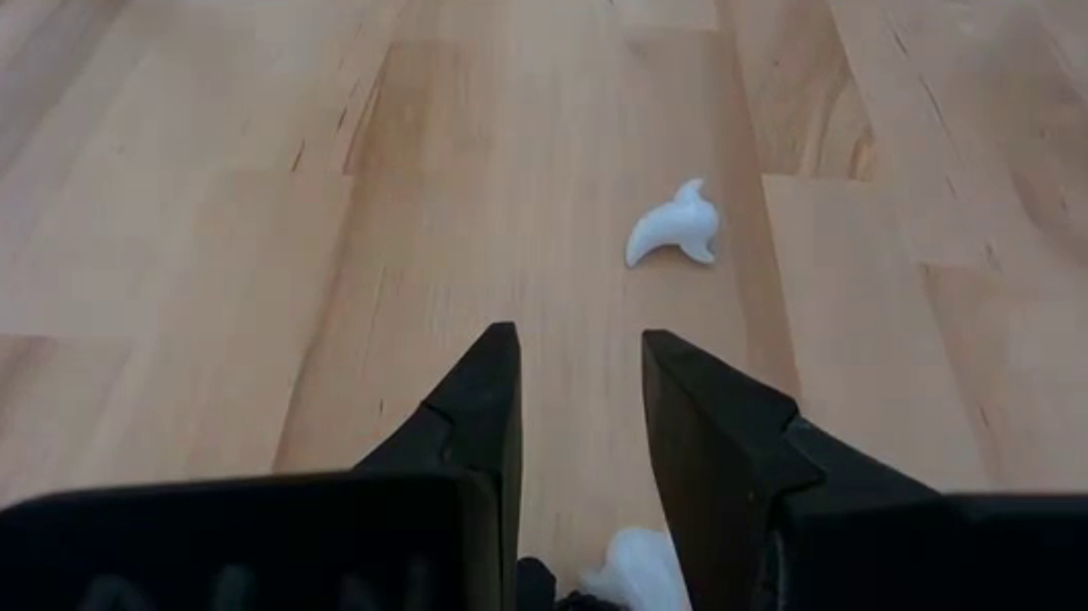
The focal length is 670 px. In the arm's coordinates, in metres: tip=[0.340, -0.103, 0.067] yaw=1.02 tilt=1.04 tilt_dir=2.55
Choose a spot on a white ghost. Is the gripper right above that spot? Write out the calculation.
White ghost: at (637, 577)
Going straight down, the gripper lands at: (575, 505)
Offset right in the picture: about 0.012 m
Offset up in the picture: about -0.018 m
Picture right, in the arm's axes = (cos(yaw), sin(yaw)) = (cos(1.02), sin(1.02)) = (0.523, 0.852)
Picture up, in the arm's axes = (-sin(yaw), cos(yaw)) = (-0.852, 0.523)
Move = offset right * picture right + offset up * picture up = 0.012 * (0.523, 0.852) + (-0.018) * (-0.852, 0.523) = (0.022, 0.001) m
New position = tip + move = (0.340, -0.103) + (0.022, 0.001) = (0.362, -0.102) m
Distance to move = sqrt(0.022^2 + 0.001^2) = 0.022 m
Lined up (within 0.02 m)? 0.022 >= 0.02, so no
